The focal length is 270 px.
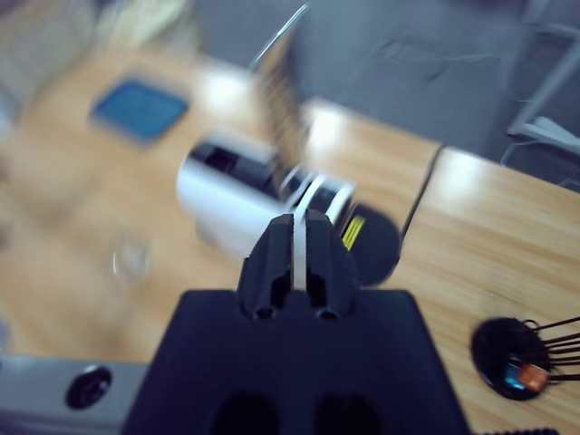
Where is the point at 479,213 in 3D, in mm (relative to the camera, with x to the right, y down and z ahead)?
(335, -30, 492)

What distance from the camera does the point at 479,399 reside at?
36.3 cm

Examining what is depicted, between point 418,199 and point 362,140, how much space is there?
7.06 inches

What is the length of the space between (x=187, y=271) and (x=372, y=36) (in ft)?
7.56

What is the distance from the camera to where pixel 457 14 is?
6.914 ft

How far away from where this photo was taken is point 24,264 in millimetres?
508

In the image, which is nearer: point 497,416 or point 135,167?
point 497,416

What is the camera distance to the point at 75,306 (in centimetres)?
46.5

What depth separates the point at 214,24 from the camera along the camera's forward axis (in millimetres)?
2210

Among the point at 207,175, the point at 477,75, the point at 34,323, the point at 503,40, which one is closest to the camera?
the point at 207,175

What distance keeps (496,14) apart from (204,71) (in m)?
2.64

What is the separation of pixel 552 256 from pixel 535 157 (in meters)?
1.41

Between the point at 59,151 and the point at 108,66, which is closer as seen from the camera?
the point at 59,151

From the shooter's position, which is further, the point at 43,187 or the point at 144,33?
the point at 144,33

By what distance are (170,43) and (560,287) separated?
5.288 ft

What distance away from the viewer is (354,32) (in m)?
2.06

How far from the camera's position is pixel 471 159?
0.55 metres

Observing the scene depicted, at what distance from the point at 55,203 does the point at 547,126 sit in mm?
2242

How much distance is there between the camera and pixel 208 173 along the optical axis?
0.30 meters

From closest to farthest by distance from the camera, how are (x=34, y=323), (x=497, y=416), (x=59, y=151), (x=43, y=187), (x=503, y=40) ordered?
(x=497, y=416) < (x=34, y=323) < (x=43, y=187) < (x=59, y=151) < (x=503, y=40)

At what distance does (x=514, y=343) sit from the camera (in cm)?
38.1

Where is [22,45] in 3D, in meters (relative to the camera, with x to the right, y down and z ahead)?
(-0.847, -0.567, 0.771)

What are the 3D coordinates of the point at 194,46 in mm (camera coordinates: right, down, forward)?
(-525, -935, 1364)
